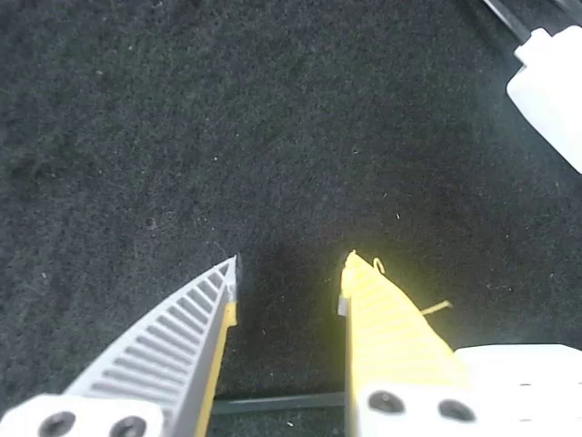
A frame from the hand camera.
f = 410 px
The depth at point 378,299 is 109mm.
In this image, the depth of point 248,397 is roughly 141mm.
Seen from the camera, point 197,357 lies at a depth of 82mm.
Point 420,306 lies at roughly 151mm from the camera.
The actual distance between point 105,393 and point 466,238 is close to 131mm.
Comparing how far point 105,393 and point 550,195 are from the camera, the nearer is point 105,393.
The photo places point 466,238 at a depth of 154mm.
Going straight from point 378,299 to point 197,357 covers 50mm.
